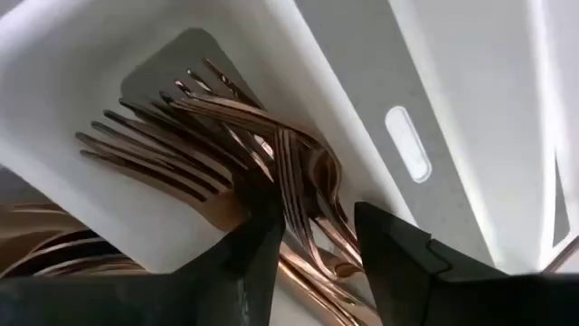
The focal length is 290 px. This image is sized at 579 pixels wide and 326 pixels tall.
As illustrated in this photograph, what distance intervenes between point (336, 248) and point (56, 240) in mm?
102

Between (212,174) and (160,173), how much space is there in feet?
0.06

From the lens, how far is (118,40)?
0.306 ft

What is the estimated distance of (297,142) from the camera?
111mm

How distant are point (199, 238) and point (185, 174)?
0.081 feet

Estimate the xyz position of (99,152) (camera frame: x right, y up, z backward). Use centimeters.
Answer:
(-6.6, 0.5, -10.0)

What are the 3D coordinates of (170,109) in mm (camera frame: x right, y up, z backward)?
(-43, 20, -103)

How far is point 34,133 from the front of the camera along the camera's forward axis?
0.09m

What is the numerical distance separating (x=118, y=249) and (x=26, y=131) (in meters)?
0.05

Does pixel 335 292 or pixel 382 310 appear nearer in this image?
pixel 382 310

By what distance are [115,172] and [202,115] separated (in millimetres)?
37

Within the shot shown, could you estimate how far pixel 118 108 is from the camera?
0.331 feet

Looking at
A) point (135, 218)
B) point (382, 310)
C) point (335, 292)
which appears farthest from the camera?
point (335, 292)

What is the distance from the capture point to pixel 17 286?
0.112 ft

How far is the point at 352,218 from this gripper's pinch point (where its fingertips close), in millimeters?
23

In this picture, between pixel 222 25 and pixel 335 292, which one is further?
pixel 335 292

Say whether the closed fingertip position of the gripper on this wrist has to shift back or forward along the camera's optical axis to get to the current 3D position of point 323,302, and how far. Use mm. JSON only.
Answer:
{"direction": "forward", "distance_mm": 23}

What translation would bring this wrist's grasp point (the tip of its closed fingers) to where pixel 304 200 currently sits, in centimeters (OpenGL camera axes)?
(-0.5, 0.5, -0.6)

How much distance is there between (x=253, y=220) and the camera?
0.286 ft

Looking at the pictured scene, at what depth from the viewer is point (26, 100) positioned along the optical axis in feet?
0.29

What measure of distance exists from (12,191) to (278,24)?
0.10 metres

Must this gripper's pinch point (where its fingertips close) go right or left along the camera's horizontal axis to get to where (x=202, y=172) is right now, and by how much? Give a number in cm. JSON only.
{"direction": "left", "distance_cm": 4.3}

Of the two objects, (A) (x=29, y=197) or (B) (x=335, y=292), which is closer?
(A) (x=29, y=197)

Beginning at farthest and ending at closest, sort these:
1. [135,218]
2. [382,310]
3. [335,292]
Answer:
[335,292]
[135,218]
[382,310]

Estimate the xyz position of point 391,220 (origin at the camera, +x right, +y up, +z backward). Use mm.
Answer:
(30, -16, -88)

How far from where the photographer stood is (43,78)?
0.289ft

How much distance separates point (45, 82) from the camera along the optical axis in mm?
89
